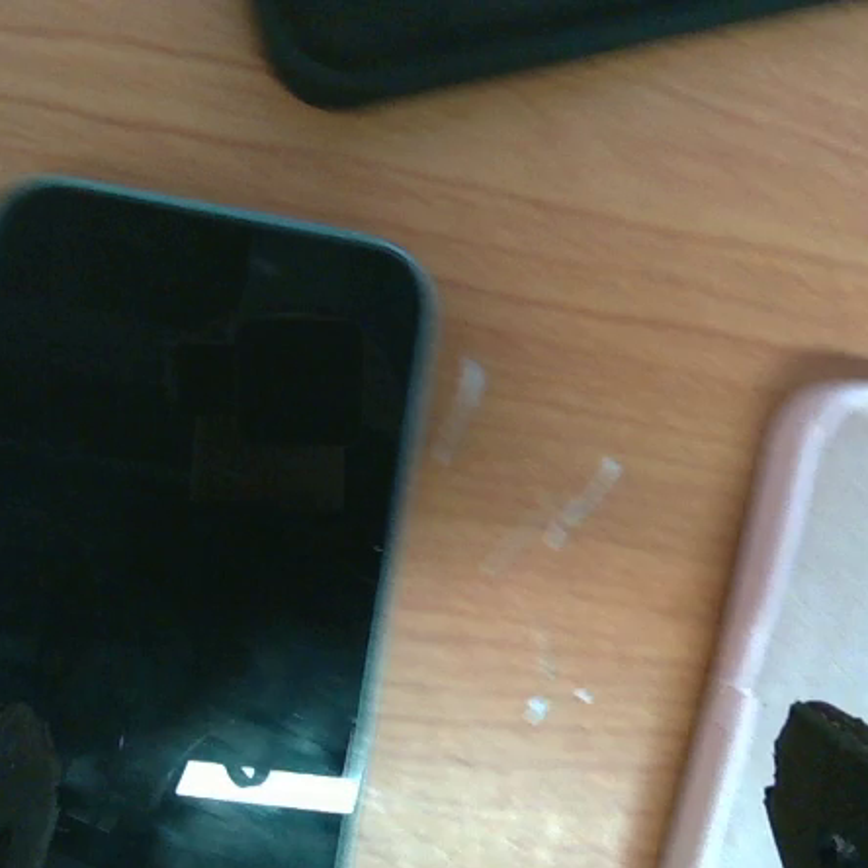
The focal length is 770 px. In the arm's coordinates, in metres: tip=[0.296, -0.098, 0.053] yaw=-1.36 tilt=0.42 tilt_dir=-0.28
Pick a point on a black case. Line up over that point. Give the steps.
Black case: at (522, 40)
Where the gripper would land: (365, 659)
Error right in the image ≈ 0.025 m
Error up in the image ≈ 0.104 m
Image right, in the arm's axes = (cos(yaw), sin(yaw)) = (cos(-1.36), sin(-1.36)) = (0.209, -0.978)
Image up, in the arm's axes = (-sin(yaw), cos(yaw)) = (0.978, 0.209)
Move = error right * image right + error up * image up = 0.025 * (0.209, -0.978) + 0.104 * (0.978, 0.209) = (0.107, -0.003) m
Goal = tip + move = (0.296, -0.098) + (0.107, -0.003) = (0.403, -0.101) m
Distance to move = sqrt(0.107^2 + (-0.003)^2) = 0.107 m
Already lined up (within 0.02 m)? 0.107 >= 0.02, so no
